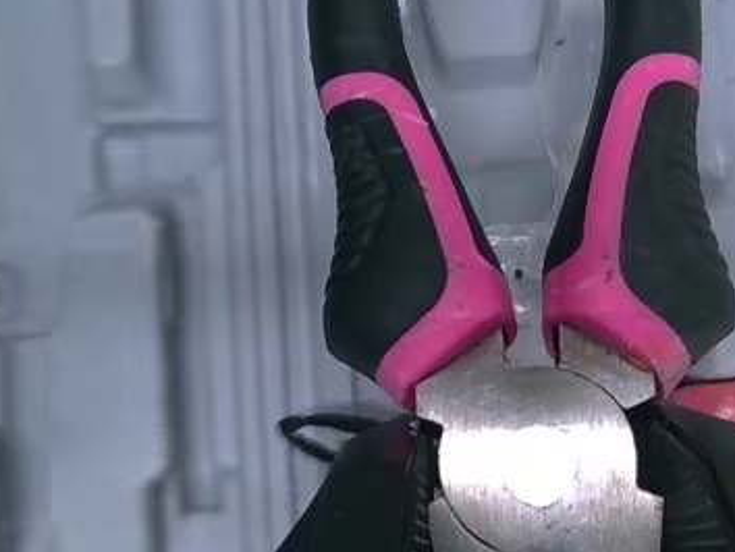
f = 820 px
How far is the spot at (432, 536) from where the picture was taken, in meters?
0.079
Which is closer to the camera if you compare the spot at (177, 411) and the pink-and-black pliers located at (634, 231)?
pink-and-black pliers located at (634, 231)
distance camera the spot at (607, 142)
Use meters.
0.087
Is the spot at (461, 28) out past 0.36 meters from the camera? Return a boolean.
False
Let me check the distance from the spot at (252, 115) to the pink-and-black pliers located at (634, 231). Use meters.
0.088
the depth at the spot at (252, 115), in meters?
0.153
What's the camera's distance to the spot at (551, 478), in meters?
0.078
